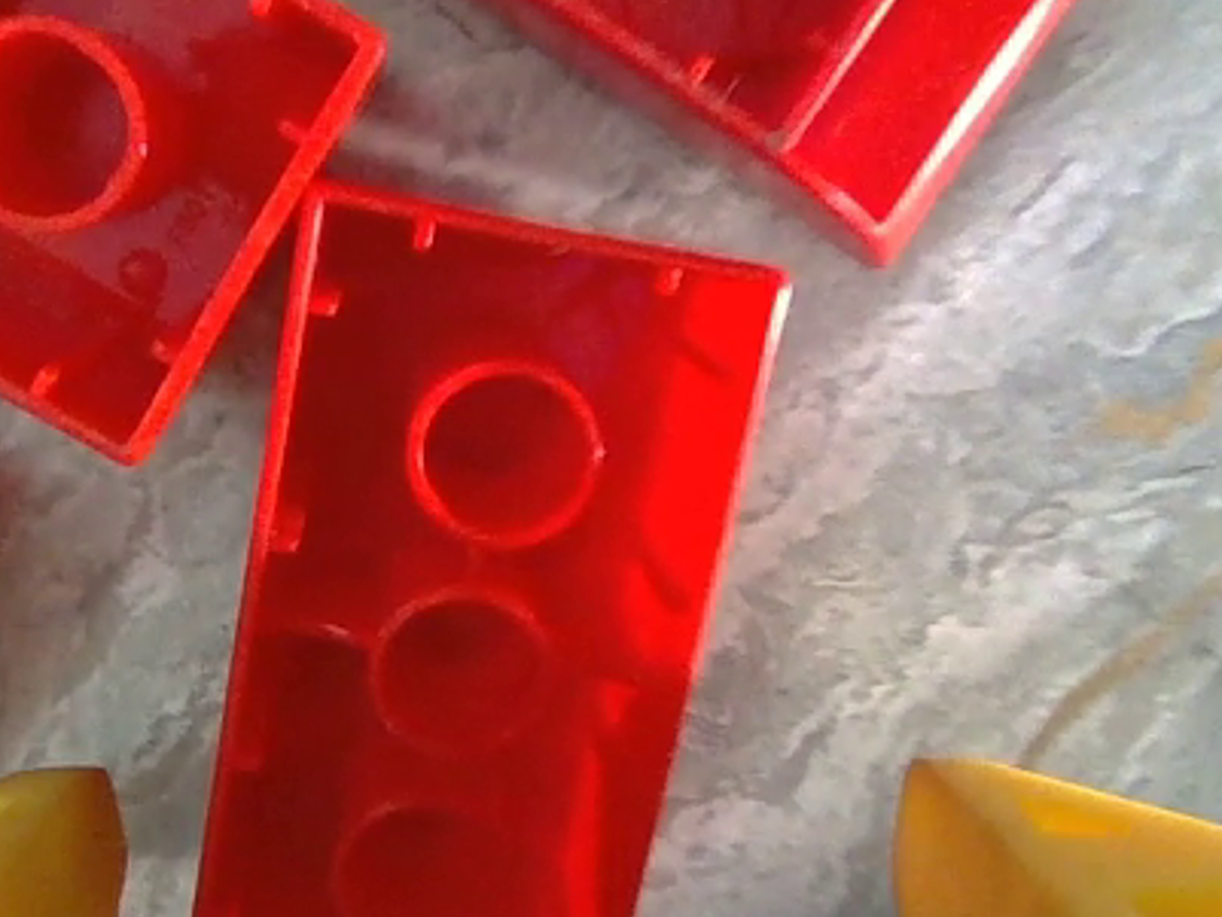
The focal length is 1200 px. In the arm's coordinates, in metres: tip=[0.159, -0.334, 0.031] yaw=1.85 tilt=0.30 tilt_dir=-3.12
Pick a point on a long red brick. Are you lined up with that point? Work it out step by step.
Long red brick: at (473, 626)
Where the gripper would land: (504, 832)
Gap right in the image ≈ -0.002 m
Gap up in the image ≈ 0.018 m
Image right, in the arm's axes = (cos(yaw), sin(yaw)) = (cos(1.85), sin(1.85)) = (-0.276, 0.961)
Image up, in the arm's axes = (-sin(yaw), cos(yaw)) = (-0.961, -0.276)
Move = gap right * image right + gap up * image up = -0.002 * (-0.276, 0.961) + 0.018 * (-0.961, -0.276) = (-0.017, -0.007) m
Goal = tip + move = (0.159, -0.334) + (-0.017, -0.007) = (0.142, -0.341) m
Length of the move = sqrt((-0.017)^2 + (-0.007)^2) = 0.018 m
Lined up (within 0.02 m)? 0.018 < 0.02, so yes
